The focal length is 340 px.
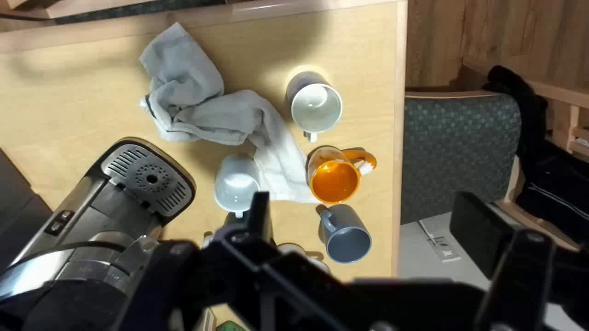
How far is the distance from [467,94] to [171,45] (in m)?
0.94

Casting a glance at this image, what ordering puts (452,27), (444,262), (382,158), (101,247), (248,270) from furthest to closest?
(452,27) → (444,262) → (382,158) → (101,247) → (248,270)

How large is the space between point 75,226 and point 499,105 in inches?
44.36

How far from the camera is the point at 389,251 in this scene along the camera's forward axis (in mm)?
805

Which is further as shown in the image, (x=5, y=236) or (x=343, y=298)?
(x=5, y=236)

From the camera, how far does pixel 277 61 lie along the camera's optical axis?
0.56 m

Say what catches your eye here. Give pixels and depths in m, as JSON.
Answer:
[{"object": "orange mug", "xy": [335, 183], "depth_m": 0.617}, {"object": "blue-grey mug", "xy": [348, 241], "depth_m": 0.704}]

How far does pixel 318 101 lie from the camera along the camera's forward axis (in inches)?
22.47

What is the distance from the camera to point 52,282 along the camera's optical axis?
328 millimetres

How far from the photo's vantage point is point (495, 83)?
1.13 meters

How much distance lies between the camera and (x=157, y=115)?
0.49m

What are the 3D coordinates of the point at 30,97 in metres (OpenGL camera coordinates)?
(-0.420, 0.110, -0.533)

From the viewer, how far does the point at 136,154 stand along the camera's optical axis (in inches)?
22.85

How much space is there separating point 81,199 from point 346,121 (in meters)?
0.46

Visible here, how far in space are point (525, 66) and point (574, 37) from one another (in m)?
0.23

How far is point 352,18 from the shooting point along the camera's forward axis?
546mm

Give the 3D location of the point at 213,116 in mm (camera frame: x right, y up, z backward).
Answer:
(-131, 80, -531)

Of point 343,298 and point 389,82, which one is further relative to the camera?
point 389,82
